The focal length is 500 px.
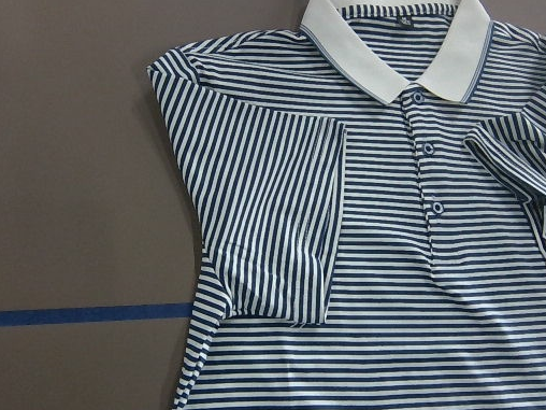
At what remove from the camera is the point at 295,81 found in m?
0.420

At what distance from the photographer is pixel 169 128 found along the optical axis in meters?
0.375

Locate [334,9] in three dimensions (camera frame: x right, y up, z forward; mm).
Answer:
(53, 169, 436)

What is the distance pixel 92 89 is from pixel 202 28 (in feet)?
0.355

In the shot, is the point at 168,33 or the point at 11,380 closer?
the point at 11,380

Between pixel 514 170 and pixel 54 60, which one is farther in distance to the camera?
pixel 514 170

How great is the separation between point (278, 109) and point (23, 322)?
0.250 meters

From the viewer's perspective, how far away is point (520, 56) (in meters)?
0.485

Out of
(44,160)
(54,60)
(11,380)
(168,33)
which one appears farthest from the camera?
(168,33)

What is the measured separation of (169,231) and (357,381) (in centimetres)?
17.2

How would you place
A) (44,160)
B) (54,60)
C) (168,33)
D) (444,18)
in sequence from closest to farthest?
(44,160) → (54,60) → (168,33) → (444,18)

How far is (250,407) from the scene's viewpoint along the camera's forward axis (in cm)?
33.7

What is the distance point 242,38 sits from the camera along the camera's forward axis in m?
0.422

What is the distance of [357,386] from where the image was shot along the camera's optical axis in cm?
35.6

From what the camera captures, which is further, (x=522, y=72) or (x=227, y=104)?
(x=522, y=72)

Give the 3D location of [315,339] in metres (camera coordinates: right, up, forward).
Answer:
(0.030, -0.096, 0.360)

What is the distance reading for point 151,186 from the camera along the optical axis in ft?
1.219

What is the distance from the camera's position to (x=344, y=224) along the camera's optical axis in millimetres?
391

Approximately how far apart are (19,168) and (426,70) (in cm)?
34.7

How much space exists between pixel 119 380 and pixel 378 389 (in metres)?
0.180

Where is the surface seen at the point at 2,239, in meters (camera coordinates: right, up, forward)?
(-0.186, -0.024, 0.336)

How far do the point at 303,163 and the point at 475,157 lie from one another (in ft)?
0.517

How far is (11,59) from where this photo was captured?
37.6 centimetres
